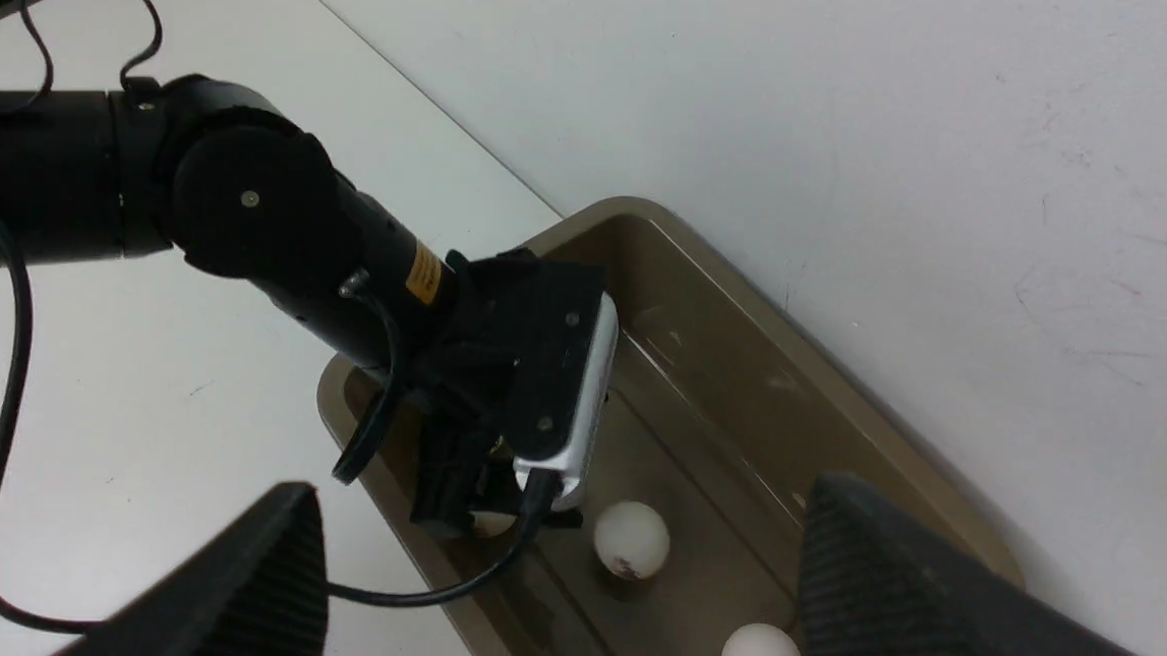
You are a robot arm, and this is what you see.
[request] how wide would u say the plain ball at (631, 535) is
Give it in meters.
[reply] approximately 0.040 m
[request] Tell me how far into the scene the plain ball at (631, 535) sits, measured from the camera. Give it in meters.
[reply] approximately 0.498 m
